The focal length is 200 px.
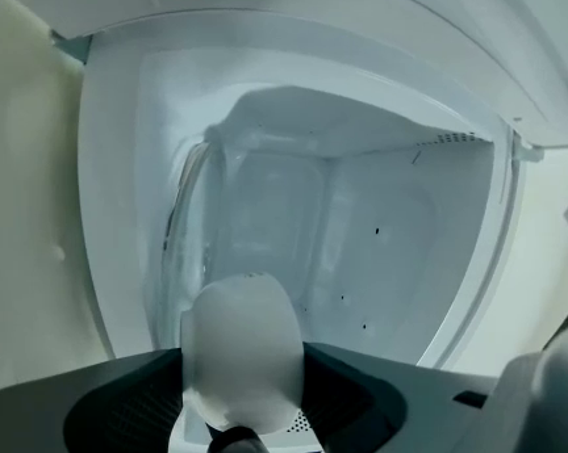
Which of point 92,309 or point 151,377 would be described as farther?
point 92,309

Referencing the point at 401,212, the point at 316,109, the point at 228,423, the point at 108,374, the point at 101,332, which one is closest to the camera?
the point at 108,374

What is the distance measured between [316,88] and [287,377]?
0.136 m

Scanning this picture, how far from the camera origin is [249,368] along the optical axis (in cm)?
6.7

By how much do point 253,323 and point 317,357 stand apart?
30 mm

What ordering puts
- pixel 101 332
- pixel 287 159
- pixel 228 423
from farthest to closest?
pixel 287 159, pixel 101 332, pixel 228 423

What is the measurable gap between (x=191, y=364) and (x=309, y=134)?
0.267 m

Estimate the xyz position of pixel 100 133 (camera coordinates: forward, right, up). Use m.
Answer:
(0.055, -0.069, 0.040)

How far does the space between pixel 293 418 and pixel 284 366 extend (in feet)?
0.093

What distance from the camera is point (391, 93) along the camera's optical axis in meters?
0.083

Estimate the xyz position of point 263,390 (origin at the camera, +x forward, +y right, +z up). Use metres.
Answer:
(0.065, -0.006, -0.067)

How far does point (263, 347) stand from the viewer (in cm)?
7.2

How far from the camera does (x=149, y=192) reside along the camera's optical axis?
78mm

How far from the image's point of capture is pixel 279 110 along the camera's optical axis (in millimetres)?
168

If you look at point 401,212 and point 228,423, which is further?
point 401,212

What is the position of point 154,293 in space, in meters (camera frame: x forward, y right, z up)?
(0.082, -0.065, -0.033)

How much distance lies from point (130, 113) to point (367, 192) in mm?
243

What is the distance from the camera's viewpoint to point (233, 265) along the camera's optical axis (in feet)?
1.090

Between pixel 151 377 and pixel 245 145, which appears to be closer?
pixel 151 377

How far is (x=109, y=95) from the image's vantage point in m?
0.053

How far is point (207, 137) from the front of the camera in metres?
0.155

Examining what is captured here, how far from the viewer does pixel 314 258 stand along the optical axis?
35.2 cm

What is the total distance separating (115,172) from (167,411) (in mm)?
106
